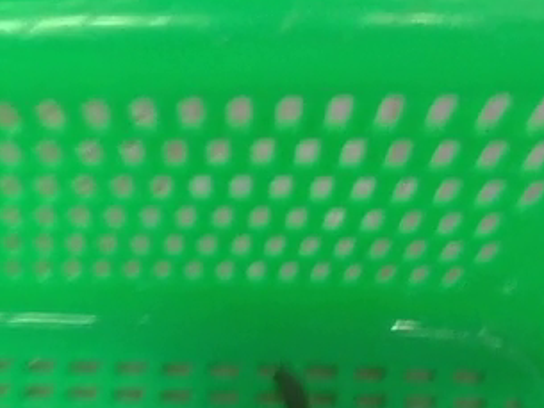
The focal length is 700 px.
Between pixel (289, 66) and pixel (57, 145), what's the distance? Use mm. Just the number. 40
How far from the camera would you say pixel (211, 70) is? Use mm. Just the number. 95
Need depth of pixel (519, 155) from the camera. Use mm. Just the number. 117
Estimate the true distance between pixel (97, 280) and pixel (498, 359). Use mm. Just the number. 97
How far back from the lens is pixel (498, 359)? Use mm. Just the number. 172
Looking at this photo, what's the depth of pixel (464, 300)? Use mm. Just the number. 167
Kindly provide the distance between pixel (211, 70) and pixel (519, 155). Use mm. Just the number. 52
